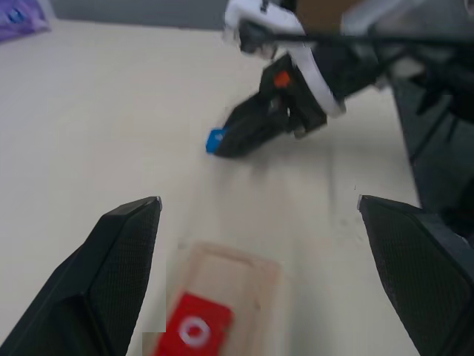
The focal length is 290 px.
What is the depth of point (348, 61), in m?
0.193
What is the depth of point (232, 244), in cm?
20.6
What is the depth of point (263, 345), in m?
0.154
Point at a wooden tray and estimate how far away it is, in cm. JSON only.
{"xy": [237, 285], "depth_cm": 18.0}
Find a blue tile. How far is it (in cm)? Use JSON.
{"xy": [216, 141], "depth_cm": 27.4}
